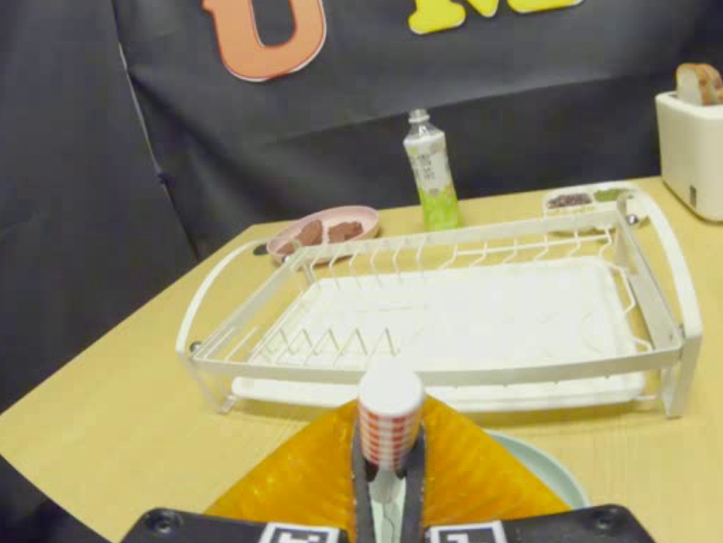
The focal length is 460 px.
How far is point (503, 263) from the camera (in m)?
0.555
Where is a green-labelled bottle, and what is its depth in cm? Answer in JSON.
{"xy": [431, 173], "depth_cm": 67.6}
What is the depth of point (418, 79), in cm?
89.3
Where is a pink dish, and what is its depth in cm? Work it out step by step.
Position in the image: (329, 221)
Edge pixels: (268, 243), (377, 215)
Size in pixels = √((377 − 268)² + (243 − 215)²) = 113 px
Actual size ≈ 21.1 cm
Distance from the camera = focal length × actual size / size in pixels = 460 × 21.1 / 113 = 85.9 cm
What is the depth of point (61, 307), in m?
0.820
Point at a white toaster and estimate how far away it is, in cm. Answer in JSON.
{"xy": [718, 150], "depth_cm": 47.3}
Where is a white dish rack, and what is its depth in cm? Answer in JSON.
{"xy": [449, 318], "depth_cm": 46.1}
